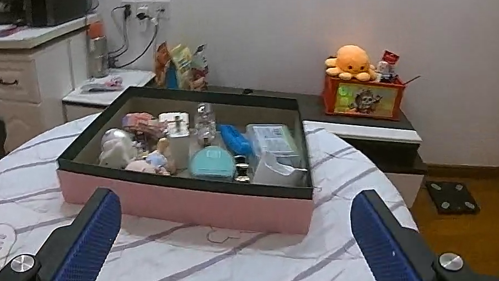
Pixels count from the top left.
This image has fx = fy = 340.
Splitting the photo down the middle, which half would be safe to throw away if the orange plush toy is needed, right or left?
Options: right | left
-> left
If the camera pans right, does the orange plush toy leave the frame earlier or later than whatever is at the centre right now?
Options: later | earlier
-> later
